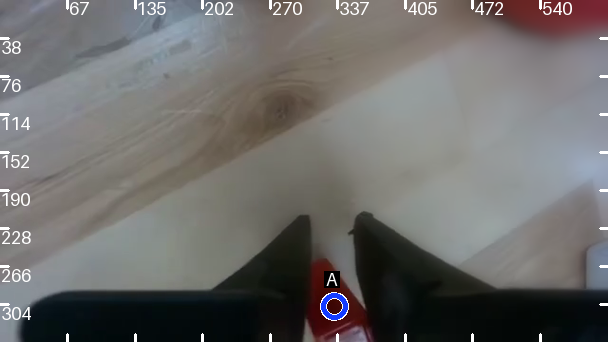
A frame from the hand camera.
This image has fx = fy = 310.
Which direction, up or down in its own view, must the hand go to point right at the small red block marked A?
Seen from the hand camera, aiming at the small red block marked A calls for a shift down.
